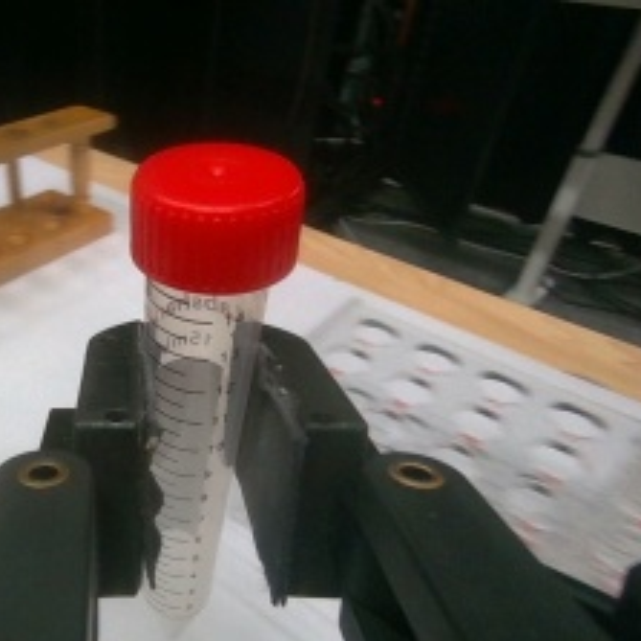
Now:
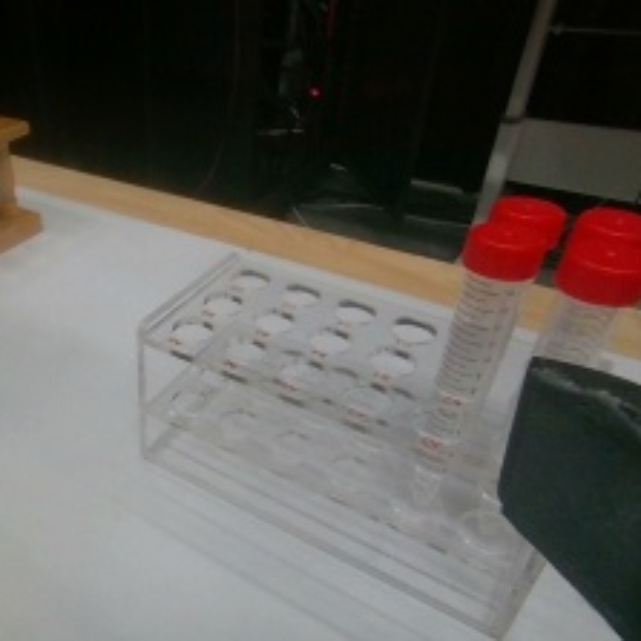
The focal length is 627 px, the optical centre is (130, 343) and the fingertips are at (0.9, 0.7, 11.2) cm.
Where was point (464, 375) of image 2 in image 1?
out of view
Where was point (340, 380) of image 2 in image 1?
[497, 476]
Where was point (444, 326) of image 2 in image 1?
[622, 422]
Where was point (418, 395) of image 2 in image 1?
[595, 508]
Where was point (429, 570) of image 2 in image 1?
out of view
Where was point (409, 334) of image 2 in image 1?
[572, 425]
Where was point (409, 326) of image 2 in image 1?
[571, 413]
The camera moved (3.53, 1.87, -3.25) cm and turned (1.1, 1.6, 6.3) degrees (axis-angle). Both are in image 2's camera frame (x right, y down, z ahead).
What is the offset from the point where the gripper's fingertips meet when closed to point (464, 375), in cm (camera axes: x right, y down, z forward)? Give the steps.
Match in image 1: out of view, so can't triangulate
Depth ≈ 20.8 cm
Right of the camera = (x - centre x) * depth / focal length = (464 - 130) * 20.8 / 627 = 11.1 cm
Down from the camera = (y - centre y) * depth / focal length = (375 - 343) * 20.8 / 627 = 1.1 cm
From the fingertips = (right, down, depth) - fingertips = (11.1, 1.1, 20.8) - (0.9, 0.7, 11.2) = (10.2, 0.4, 9.6) cm
Between the fingers? no
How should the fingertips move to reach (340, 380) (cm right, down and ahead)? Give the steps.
Match in image 1: (497, 476)
Lens distortion: small
With the camera's turn undone = (497, 476) rotated by (-1.1, -1.6, -6.3) degrees = (488, 447)
Parallax in x = 488 - 340 = 148 px
Pixels from centre = 488 - 130 = 358 px
Depth = (focal length * move right - pixels from centre * move ahead) / parallax = (627 * 3.53 - 358 * (-3.25)) / 148 = (2213.31 - (-1163.5)) / 148 = 3376.81 / 148 = 22.8 cm
Right of the camera = (x - centre x) * depth / focal length = (340 - 130) * 22.8 / 627 = 7.6 cm
Down from the camera = (y - centre y) * depth / focal length = (380 - 343) * 22.8 / 627 = 1.3 cm
From the fingertips = (right, down, depth) - fingertips = (7.6, 1.3, 22.8) - (0.9, 0.7, 11.2) = (6.7, 0.6, 11.6) cm
Between the fingers? no
